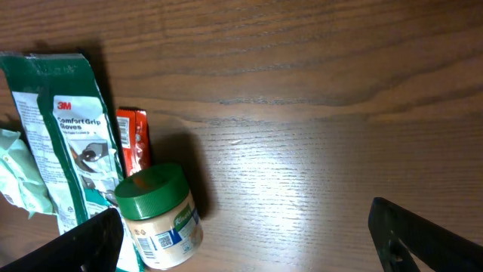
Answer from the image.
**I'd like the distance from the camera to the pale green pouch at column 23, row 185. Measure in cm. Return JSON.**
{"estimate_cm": 30.7}

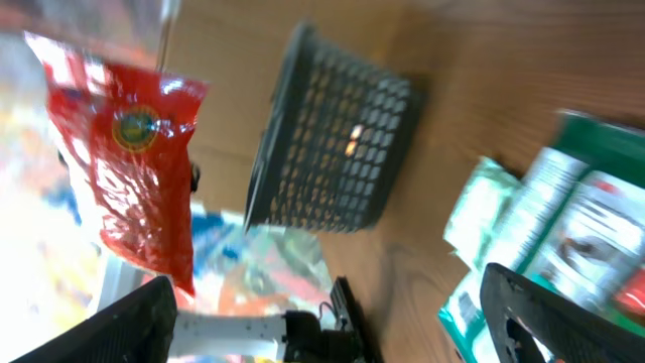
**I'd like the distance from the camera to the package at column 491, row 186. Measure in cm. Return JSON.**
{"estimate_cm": 39.1}

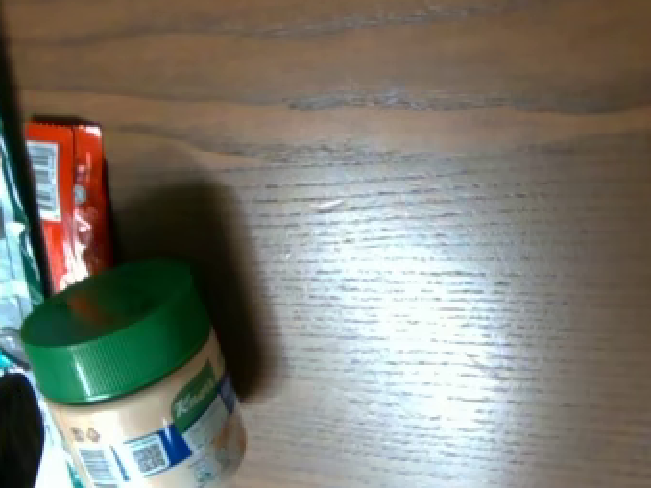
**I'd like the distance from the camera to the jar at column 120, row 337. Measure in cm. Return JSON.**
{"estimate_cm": 21.1}

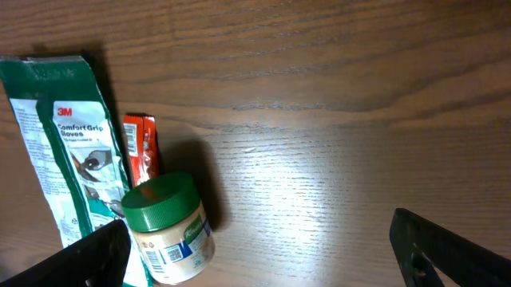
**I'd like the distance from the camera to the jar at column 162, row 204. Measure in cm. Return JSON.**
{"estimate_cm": 21.1}

